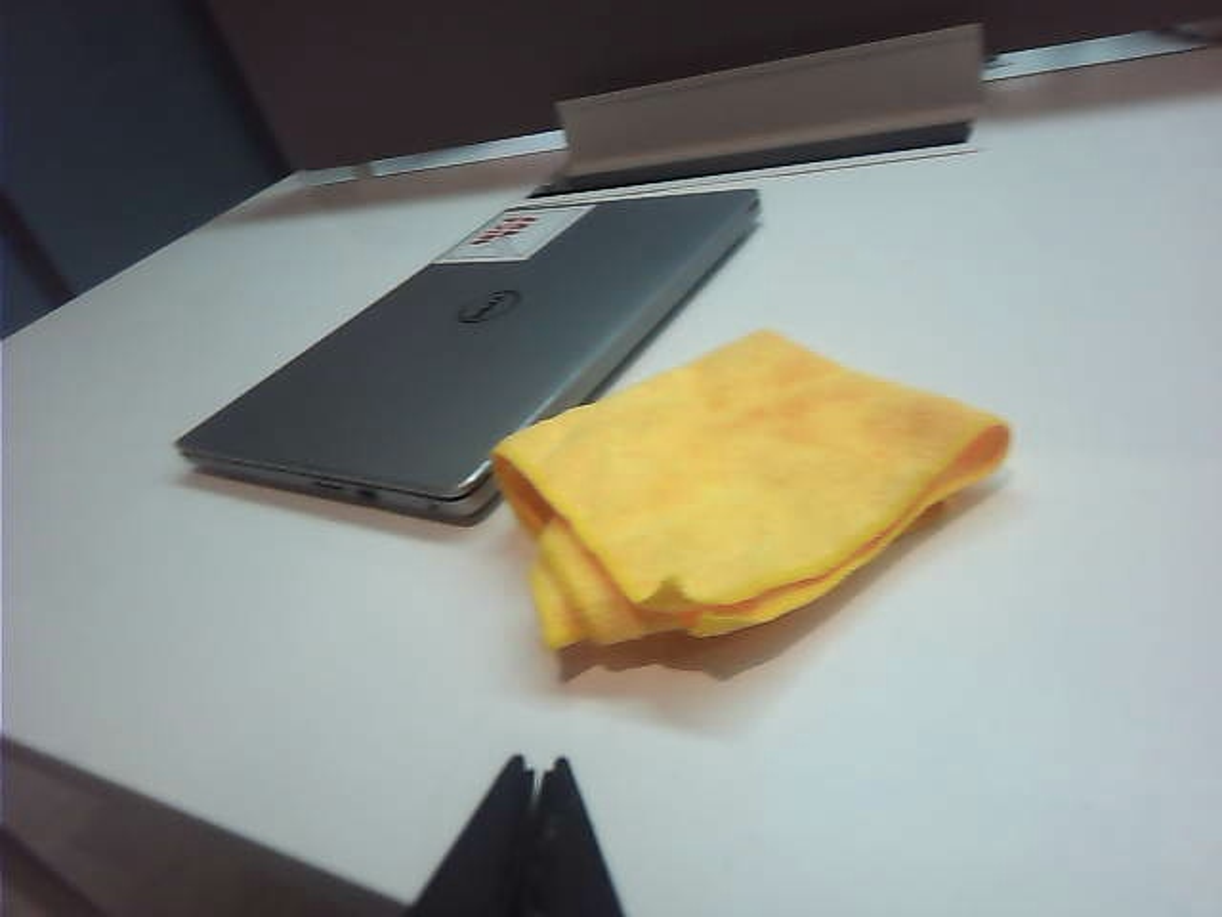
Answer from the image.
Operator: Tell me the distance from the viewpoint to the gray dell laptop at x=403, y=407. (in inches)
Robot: 17.7
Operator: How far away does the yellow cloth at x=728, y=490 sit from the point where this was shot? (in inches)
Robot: 12.6
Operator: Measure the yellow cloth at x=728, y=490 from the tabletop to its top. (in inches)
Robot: 1.5
